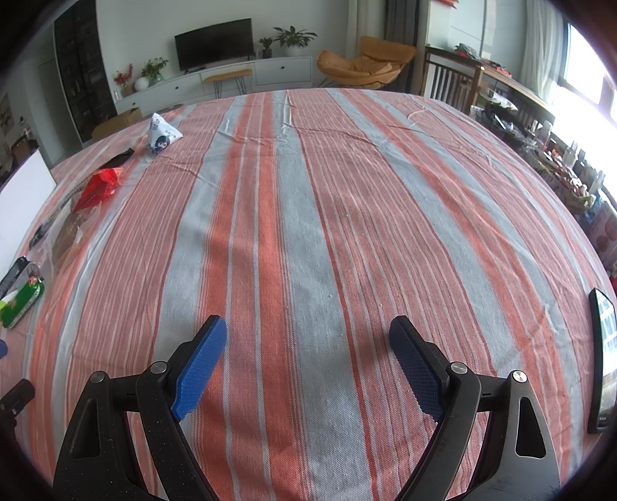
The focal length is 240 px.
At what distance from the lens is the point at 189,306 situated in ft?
0.424

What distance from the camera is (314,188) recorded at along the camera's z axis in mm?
195

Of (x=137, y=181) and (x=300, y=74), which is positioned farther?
(x=300, y=74)

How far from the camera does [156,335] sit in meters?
0.116

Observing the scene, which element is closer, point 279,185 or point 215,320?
point 215,320

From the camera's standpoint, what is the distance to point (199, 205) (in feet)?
0.608

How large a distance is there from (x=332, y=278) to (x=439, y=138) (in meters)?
0.292

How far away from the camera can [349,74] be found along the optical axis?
133.6 centimetres

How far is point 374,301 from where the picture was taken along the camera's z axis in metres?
0.131

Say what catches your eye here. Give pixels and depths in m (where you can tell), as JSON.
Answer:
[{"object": "phone", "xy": [603, 358]}, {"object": "white pyramid pack", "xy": [160, 133], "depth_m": 0.250}]

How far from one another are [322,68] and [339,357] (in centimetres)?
199.5

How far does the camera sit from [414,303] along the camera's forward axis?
0.129 metres

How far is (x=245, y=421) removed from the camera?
9.1 centimetres

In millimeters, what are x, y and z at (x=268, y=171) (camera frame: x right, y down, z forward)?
(-34, -78, 212)

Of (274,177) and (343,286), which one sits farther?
(274,177)

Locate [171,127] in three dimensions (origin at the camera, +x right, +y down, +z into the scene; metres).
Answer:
(-0.191, -0.183, 0.266)

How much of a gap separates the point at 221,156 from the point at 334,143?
128 millimetres

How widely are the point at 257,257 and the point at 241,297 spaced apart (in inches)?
1.17
